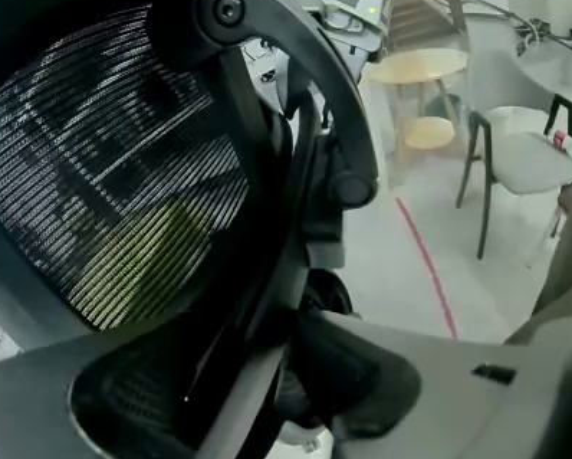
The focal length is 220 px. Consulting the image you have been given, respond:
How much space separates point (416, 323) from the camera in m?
0.941

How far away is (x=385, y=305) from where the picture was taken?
1.042m

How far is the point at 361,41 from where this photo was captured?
191 mm

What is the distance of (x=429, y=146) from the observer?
3.866 feet

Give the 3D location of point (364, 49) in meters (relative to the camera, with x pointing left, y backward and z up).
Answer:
(-0.098, -0.197, 0.195)

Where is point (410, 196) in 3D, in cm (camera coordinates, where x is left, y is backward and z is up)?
(-79.2, -132.6, 19.4)

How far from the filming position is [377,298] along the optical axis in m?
1.078

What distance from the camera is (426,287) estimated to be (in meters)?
1.013

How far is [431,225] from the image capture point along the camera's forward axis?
1.175 meters

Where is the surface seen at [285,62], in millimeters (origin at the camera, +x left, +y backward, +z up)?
(-8, -227, 206)

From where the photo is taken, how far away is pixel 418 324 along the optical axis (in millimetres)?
931

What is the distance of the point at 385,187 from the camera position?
140.5cm
